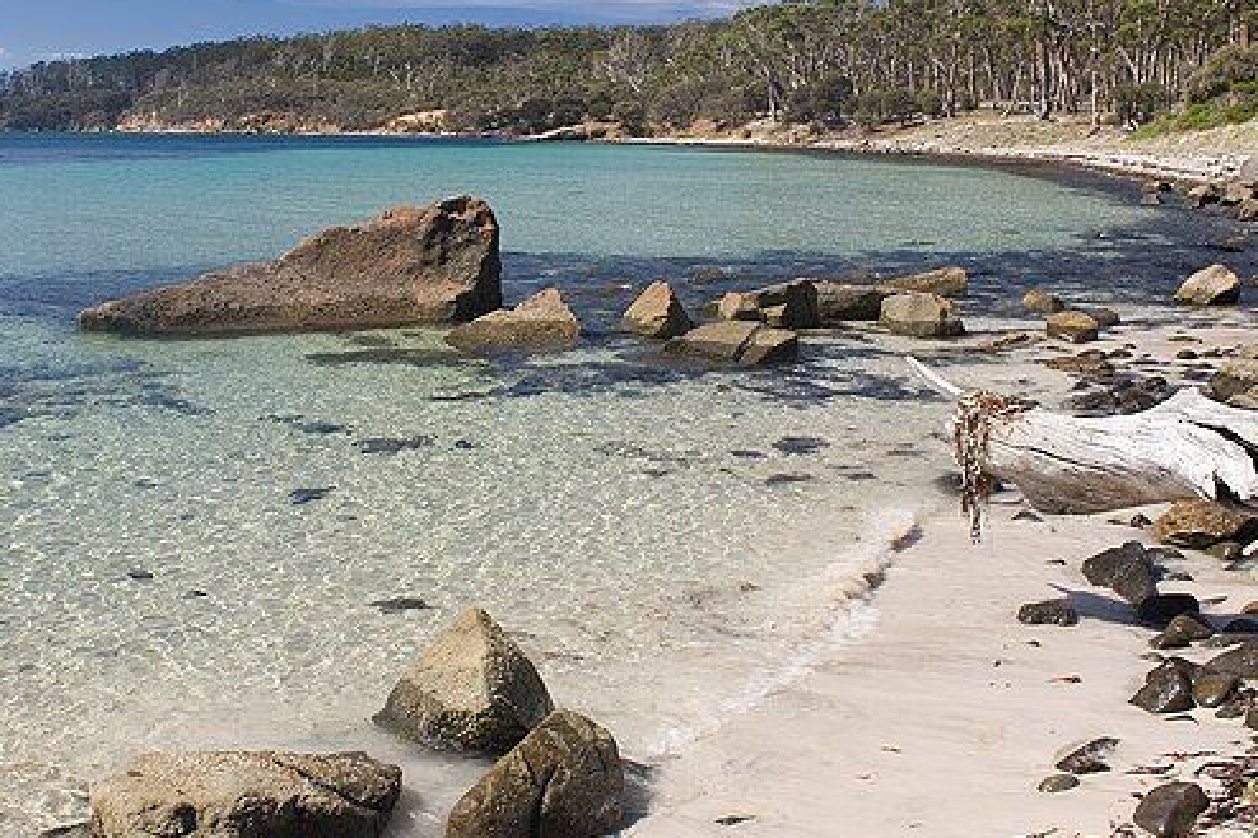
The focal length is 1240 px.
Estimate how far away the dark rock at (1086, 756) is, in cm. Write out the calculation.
Edge pixels: (1053, 763), (1116, 752)
True span ≈ 32.6 cm
Span in the image = √((1116 − 1053)² + (763 − 752)²) = 64 px
Distance = focal length × true span / span in the image = 1240 × 32.6 / 64 = 631.6 cm
